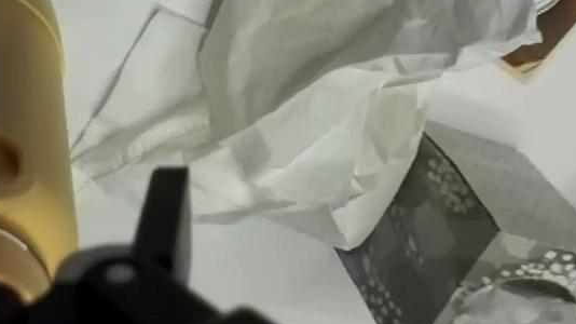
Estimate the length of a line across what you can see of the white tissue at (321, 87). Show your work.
True size ≈ 15.5 cm
Edges: (222, 0), (409, 164)
Size in the image = sqrt((409 - 222)^2 + (164 - 0)^2) = 249 px
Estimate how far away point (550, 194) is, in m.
0.53
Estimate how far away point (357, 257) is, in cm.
55.2
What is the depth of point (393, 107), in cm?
51.2
